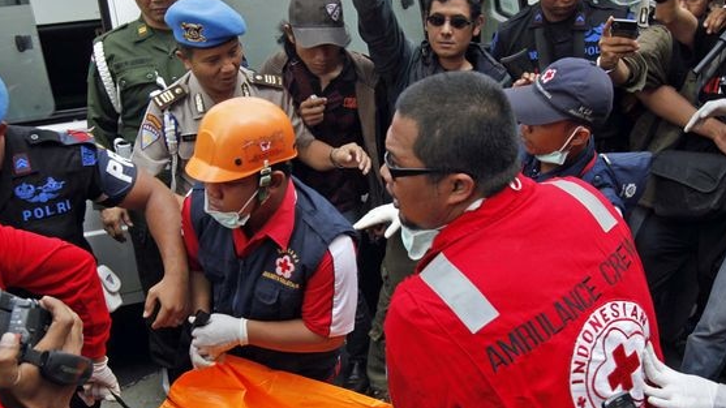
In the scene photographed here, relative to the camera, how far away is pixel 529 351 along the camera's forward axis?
155 cm

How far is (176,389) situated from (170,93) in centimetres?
152

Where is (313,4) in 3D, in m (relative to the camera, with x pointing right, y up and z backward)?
(-0.24, 0.97, -3.71)

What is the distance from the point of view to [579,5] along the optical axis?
13.0 feet

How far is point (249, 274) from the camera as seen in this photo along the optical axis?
2631 mm

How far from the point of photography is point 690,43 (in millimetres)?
3751

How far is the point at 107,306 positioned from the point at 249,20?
2.18 metres

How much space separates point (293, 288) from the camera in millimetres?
2551

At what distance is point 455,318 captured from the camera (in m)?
1.54

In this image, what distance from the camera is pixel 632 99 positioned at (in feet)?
12.3

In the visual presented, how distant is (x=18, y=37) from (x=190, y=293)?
1898mm

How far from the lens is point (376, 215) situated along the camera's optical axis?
126 inches

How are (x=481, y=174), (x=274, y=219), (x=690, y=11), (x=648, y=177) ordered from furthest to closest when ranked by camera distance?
(x=690, y=11) → (x=648, y=177) → (x=274, y=219) → (x=481, y=174)

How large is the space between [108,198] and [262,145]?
76 cm

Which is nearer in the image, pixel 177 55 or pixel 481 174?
pixel 481 174

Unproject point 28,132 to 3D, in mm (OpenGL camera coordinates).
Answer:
(-1189, 254, -2775)

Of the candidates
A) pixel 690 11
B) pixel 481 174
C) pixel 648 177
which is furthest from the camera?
pixel 690 11

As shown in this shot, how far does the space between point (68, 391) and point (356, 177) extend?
8.18 ft

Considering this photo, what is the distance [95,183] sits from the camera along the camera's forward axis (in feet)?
9.34

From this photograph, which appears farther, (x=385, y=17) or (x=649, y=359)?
(x=385, y=17)

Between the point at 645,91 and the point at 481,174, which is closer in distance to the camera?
the point at 481,174

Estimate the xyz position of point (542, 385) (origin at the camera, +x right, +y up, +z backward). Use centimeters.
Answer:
(38, -38, -155)

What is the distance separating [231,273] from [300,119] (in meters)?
1.26
